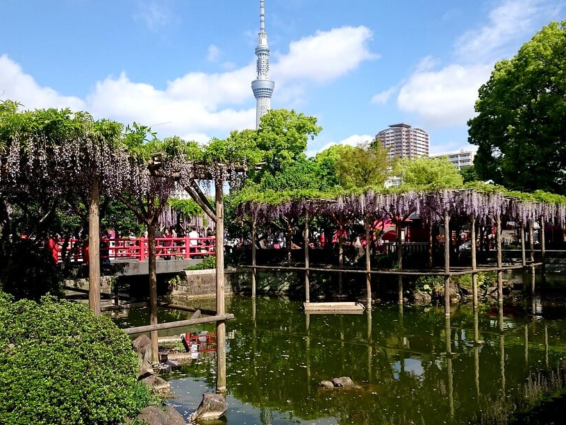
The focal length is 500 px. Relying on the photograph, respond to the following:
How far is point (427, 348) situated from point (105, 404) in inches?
348

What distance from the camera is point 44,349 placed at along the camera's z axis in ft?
17.0

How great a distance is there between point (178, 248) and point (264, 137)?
1611 centimetres

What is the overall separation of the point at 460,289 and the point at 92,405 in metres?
16.9

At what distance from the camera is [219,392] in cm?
880

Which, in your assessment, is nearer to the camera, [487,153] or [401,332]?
[401,332]

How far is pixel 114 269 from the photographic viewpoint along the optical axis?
16759 mm

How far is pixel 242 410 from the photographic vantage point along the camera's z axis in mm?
8076

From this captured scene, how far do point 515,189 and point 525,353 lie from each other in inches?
790

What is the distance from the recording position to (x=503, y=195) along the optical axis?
728 inches

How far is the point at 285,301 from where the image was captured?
20032 millimetres

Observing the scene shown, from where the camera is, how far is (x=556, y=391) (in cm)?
881

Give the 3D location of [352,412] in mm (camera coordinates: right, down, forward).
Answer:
(1113, 3204, 7975)

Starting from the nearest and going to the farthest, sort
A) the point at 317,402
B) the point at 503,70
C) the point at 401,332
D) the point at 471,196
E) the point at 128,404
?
the point at 128,404
the point at 317,402
the point at 401,332
the point at 471,196
the point at 503,70

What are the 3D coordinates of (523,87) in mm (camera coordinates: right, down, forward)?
(13468, -7003, 28320)

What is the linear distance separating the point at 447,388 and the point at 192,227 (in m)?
26.2

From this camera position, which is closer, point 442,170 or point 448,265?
point 448,265

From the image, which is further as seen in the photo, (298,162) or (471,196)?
(298,162)

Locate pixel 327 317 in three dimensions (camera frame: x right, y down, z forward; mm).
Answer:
(1441, 3416, 16183)

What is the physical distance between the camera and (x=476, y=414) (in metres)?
7.82

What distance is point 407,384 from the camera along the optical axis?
9.40m

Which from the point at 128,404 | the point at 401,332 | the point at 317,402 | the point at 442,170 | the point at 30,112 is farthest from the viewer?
the point at 442,170

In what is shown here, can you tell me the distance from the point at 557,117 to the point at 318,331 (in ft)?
65.9
